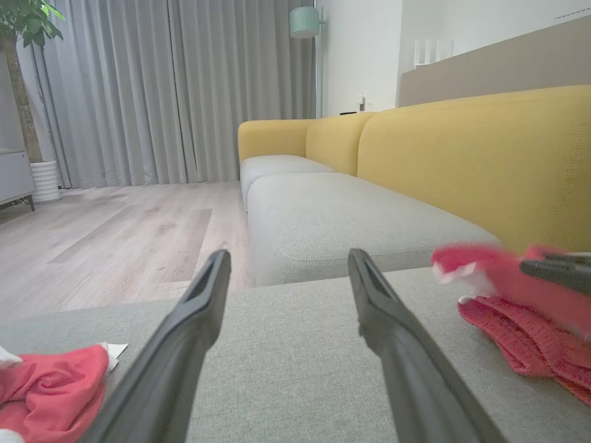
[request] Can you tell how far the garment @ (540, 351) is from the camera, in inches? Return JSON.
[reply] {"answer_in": 9.0}
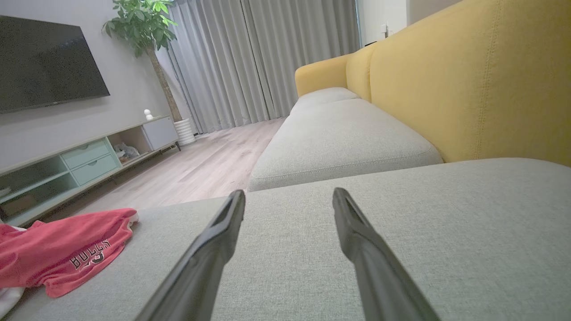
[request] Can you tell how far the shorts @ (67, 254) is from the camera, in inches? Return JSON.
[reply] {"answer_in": 12.9}
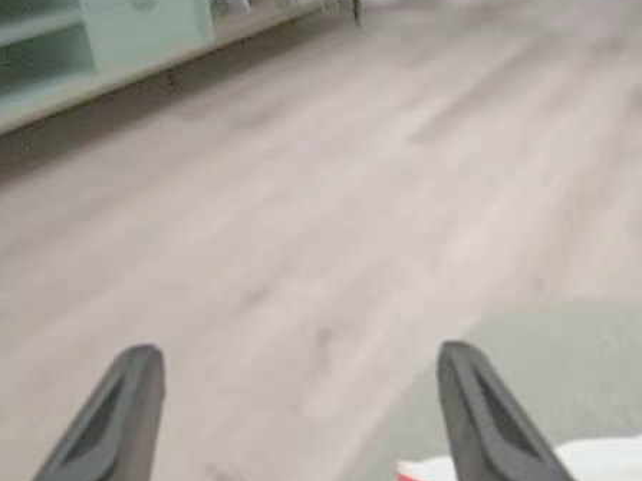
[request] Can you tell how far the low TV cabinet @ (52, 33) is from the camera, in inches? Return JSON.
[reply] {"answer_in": 72.8}
